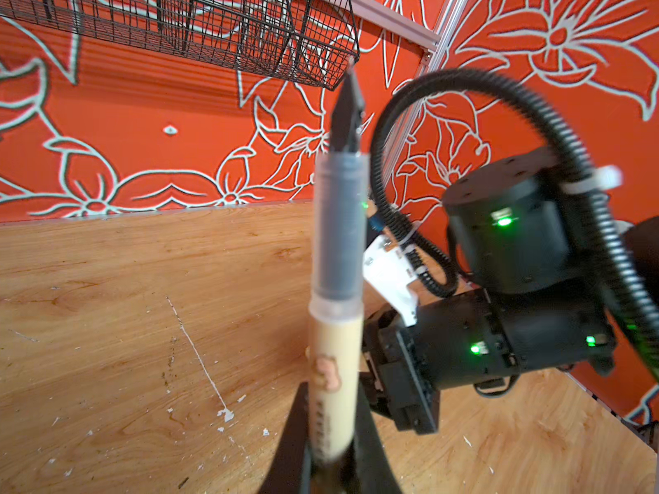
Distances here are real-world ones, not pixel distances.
Q: Give an estimate of the distance between point (x=99, y=254) and point (x=461, y=324).
A: 0.472m
Q: Give an estimate of the distance between point (x=195, y=150) and point (x=484, y=181).
A: 0.503m
Q: Give an estimate of the distance between point (x=543, y=361) and point (x=293, y=467).
A: 0.173m
Q: From where this photo was taken, how far away is point (x=38, y=314)?
A: 0.314m
Q: For this image, determine the depth of point (x=543, y=361).
A: 0.170m
Q: How far does point (x=195, y=150) lie from the point of view of this shot?
A: 0.507m
